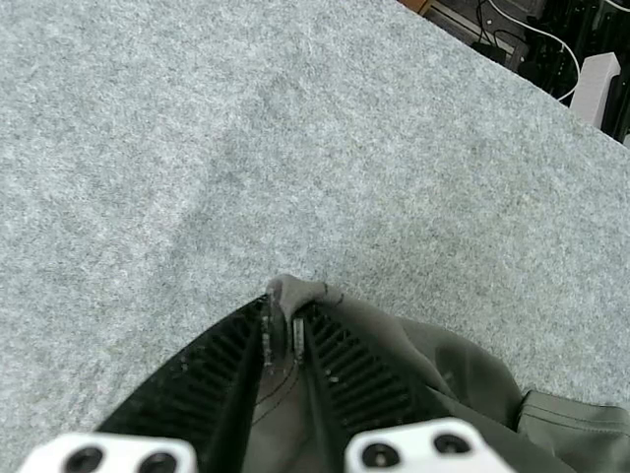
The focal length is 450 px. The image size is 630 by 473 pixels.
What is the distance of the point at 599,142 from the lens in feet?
1.224

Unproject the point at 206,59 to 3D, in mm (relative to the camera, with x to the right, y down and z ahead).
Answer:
(-68, -118, 312)

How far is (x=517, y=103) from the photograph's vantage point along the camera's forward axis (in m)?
0.364

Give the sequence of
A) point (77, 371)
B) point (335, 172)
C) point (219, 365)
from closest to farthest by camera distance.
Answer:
point (219, 365), point (77, 371), point (335, 172)

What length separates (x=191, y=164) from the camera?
0.293m

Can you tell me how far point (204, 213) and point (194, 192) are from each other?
0.049ft

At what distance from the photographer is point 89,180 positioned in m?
0.276

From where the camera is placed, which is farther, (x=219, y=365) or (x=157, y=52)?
(x=157, y=52)

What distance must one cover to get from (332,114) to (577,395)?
0.271 meters

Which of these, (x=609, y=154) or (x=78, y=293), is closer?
(x=78, y=293)

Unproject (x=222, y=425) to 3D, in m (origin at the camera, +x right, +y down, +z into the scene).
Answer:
(-0.015, 0.036, 0.083)

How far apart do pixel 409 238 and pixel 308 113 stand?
116mm

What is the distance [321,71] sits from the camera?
1.099 feet

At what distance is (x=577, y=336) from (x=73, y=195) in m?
0.363

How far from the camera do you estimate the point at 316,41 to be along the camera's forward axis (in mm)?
339

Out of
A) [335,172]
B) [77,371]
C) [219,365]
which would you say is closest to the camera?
[219,365]

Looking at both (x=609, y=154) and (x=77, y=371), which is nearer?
(x=77, y=371)

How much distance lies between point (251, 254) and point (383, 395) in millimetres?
208

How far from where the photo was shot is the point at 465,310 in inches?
12.57

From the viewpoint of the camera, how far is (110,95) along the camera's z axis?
11.42 inches

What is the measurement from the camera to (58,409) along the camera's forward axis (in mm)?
251

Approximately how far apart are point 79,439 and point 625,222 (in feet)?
1.370

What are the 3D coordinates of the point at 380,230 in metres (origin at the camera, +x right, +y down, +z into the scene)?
(0.055, 0.000, 0.318)
